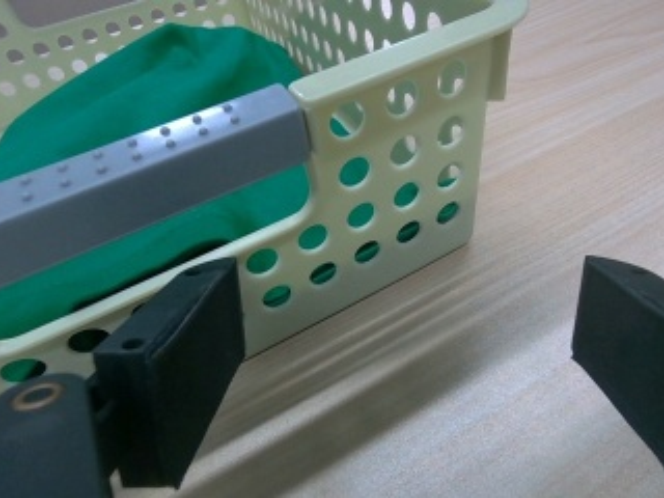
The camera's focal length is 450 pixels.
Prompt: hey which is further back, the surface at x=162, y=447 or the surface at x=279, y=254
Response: the surface at x=279, y=254

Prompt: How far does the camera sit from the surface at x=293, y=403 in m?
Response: approximately 0.133 metres

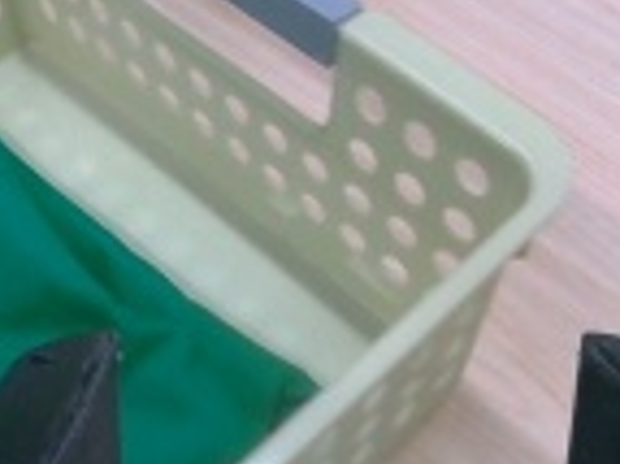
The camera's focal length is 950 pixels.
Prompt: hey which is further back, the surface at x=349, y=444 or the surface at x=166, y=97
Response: the surface at x=166, y=97

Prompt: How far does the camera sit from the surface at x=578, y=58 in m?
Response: approximately 0.337 metres

